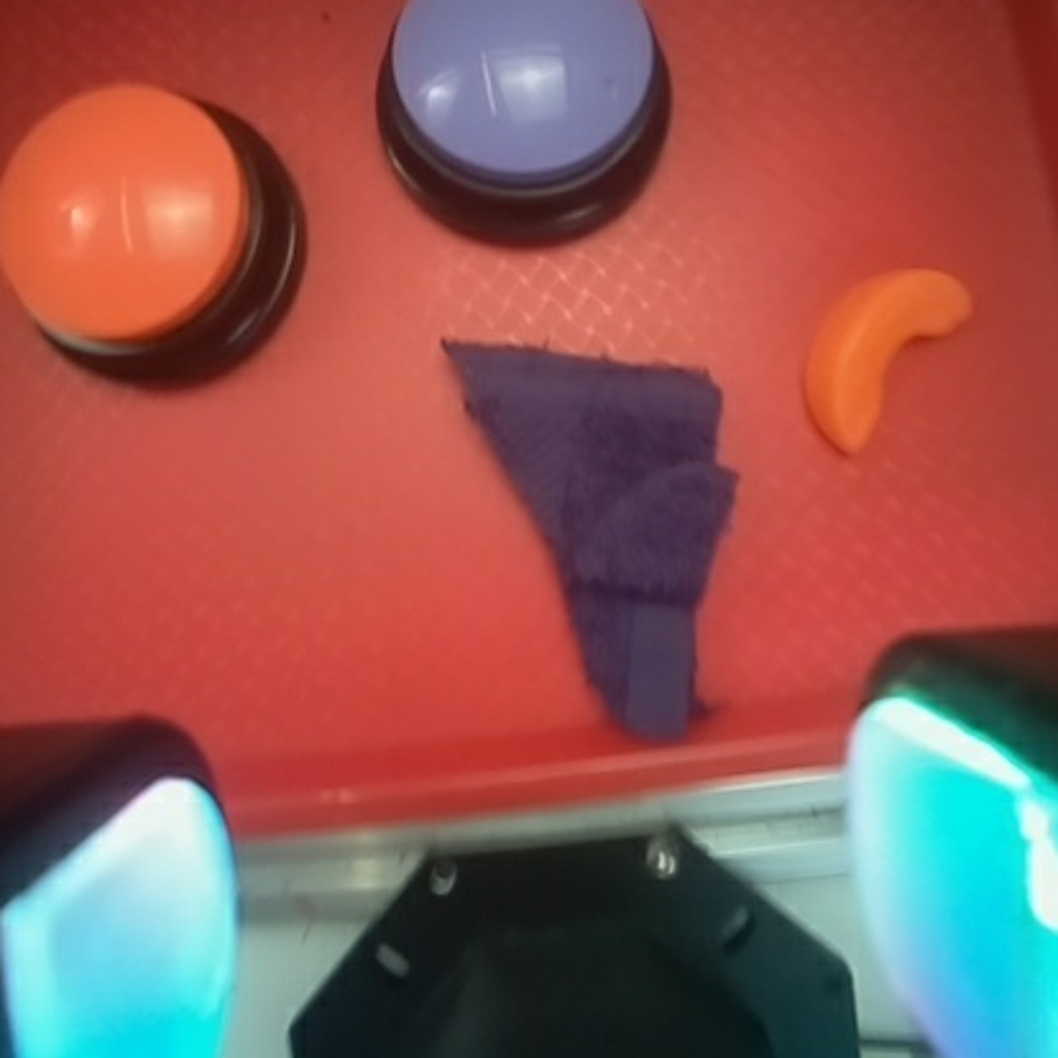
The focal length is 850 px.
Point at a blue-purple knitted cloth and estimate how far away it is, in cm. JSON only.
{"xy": [619, 494], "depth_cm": 23.8}
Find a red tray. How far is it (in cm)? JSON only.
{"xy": [290, 612], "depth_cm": 25.4}
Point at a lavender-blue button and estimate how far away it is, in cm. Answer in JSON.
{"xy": [522, 65], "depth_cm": 22.7}
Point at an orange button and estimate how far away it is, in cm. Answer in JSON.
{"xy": [123, 213], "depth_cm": 22.0}
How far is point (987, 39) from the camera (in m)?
0.267
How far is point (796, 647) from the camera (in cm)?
25.2
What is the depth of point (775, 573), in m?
0.253
